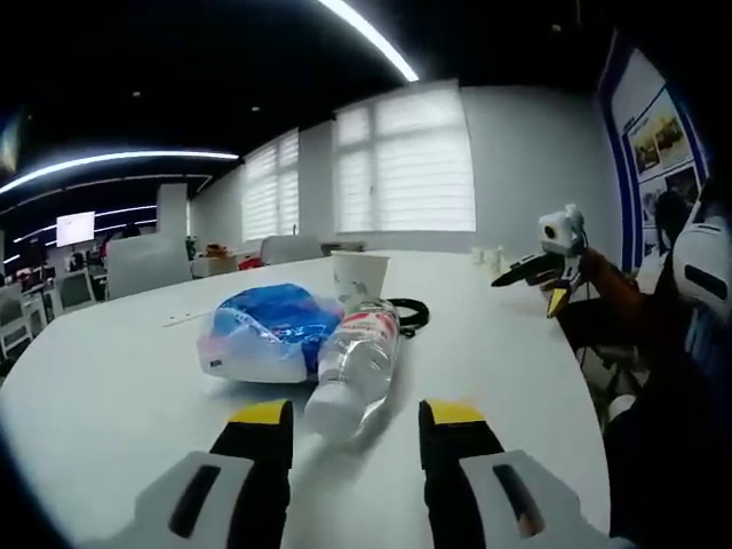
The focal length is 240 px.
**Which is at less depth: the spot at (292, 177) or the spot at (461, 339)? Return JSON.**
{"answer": "spot at (461, 339)"}

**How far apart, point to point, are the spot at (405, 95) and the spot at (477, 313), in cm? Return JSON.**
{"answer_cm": 291}

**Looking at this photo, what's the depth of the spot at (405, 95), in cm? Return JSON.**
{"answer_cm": 213}

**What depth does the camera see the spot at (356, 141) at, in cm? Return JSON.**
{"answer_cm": 261}

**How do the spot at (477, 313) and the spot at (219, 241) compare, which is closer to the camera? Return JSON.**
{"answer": "spot at (477, 313)"}

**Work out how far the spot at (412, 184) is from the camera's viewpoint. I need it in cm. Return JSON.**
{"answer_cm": 240}

